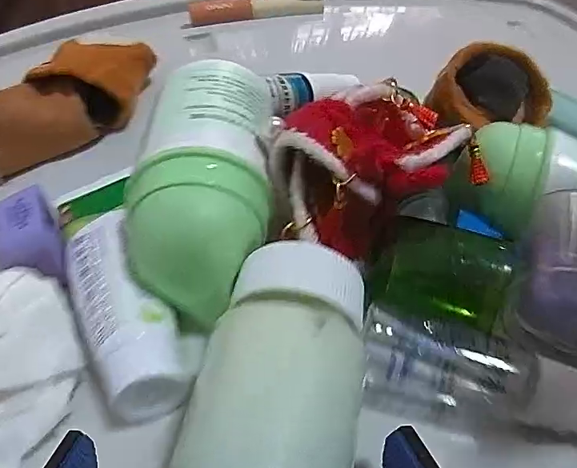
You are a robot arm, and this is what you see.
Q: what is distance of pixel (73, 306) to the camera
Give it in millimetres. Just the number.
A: 153
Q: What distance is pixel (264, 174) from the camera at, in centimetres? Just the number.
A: 15.2
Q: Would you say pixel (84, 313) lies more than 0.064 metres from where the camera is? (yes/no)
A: yes
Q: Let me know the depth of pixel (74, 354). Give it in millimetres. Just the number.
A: 139
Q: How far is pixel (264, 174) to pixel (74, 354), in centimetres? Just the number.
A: 8.1
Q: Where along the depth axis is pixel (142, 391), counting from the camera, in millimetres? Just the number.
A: 128
